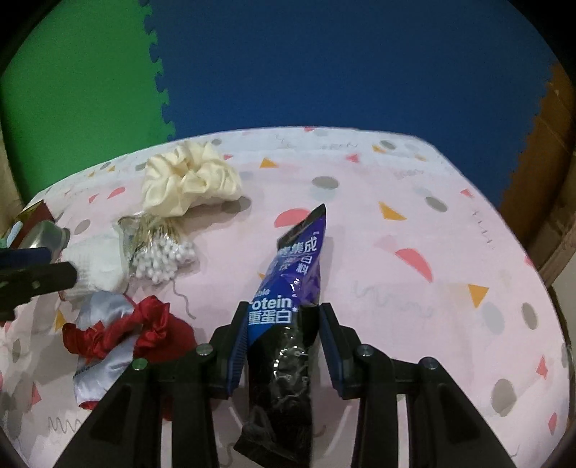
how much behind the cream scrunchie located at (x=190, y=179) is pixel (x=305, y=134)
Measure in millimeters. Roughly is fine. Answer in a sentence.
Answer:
Pixel (x=305, y=134) is more remote from the camera than the cream scrunchie located at (x=190, y=179) by 190 mm.
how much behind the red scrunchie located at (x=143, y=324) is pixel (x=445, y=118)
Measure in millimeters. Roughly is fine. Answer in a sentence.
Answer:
Pixel (x=445, y=118) is more remote from the camera than the red scrunchie located at (x=143, y=324) by 242 mm.
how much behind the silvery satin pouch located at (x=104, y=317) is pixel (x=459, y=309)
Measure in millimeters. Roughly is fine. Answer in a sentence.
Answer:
Pixel (x=459, y=309) is more remote from the camera than the silvery satin pouch located at (x=104, y=317) by 26 mm.
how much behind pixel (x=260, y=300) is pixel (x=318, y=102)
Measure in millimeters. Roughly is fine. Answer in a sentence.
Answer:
Pixel (x=318, y=102) is more remote from the camera than pixel (x=260, y=300) by 241 mm.
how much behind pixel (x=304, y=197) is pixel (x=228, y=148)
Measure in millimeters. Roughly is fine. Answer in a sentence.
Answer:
Pixel (x=228, y=148) is more remote from the camera than pixel (x=304, y=197) by 100 mm.
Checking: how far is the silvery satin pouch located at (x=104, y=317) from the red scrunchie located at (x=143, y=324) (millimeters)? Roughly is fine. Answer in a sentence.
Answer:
Taking depth into account, the silvery satin pouch located at (x=104, y=317) and the red scrunchie located at (x=143, y=324) are 45 mm apart.
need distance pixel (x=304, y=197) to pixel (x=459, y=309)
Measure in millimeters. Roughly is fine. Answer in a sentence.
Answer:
The direct distance between pixel (x=304, y=197) and pixel (x=459, y=309) works out to 180 mm.
